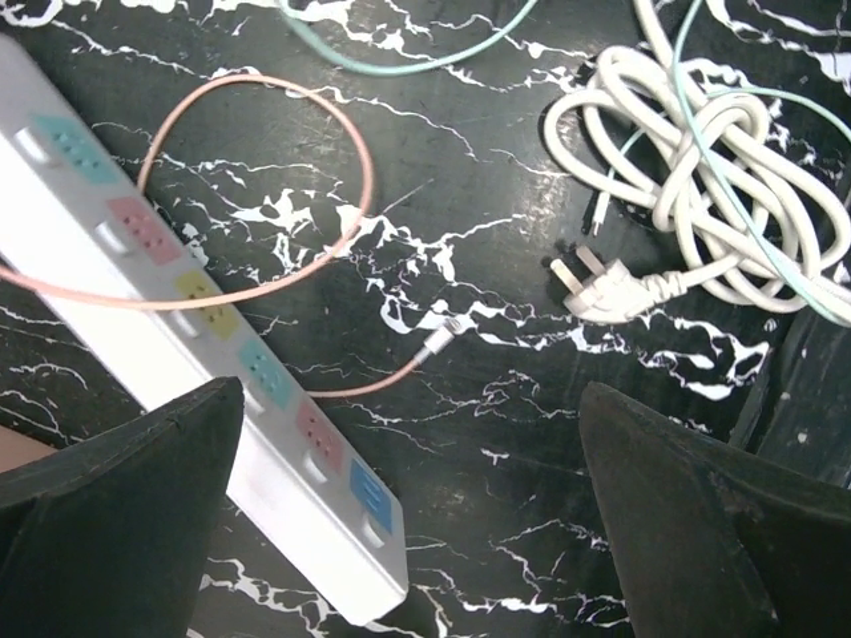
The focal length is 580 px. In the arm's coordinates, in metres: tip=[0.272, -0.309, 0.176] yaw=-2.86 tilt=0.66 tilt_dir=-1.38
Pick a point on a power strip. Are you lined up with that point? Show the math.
Power strip: at (150, 273)
Where the gripper would land if lowered straight down: (392, 293)
Gap right in the image ≈ -0.097 m
Gap up in the image ≈ 0.021 m
Image right, in the arm's axes = (cos(yaw), sin(yaw)) = (cos(-2.86), sin(-2.86)) = (-0.961, -0.278)
Image up, in the arm's axes = (-sin(yaw), cos(yaw)) = (0.278, -0.961)
Move = gap right × image right + gap up × image up = -0.097 × (-0.961, -0.278) + 0.021 × (0.278, -0.961) = (0.099, 0.007) m
Goal = tip + move = (0.272, -0.309) + (0.099, 0.007) = (0.371, -0.302) m
Distance to move = √(0.099² + 0.007²) = 0.099 m
Lined up (within 0.02 m)? 0.099 ≥ 0.02, so no
